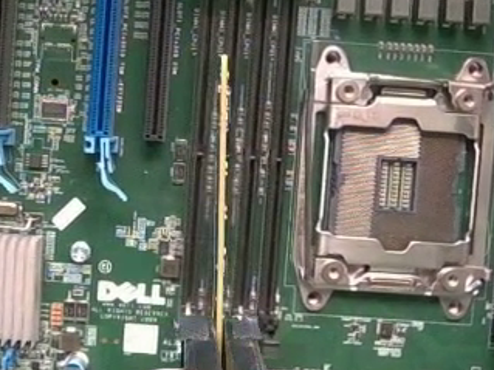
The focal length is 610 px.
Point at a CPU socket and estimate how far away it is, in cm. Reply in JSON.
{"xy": [395, 169], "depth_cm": 23.6}
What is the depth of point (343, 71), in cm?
23.5
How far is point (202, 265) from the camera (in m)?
0.24
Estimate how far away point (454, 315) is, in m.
0.24
